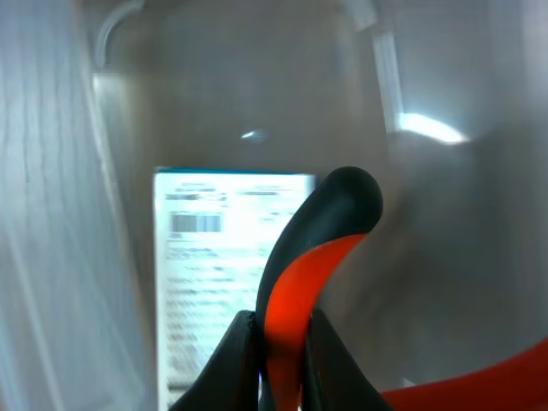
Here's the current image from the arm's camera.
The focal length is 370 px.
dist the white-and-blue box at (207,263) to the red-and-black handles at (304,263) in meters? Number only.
0.113
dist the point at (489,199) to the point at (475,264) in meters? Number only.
0.043
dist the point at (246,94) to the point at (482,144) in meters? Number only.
0.149
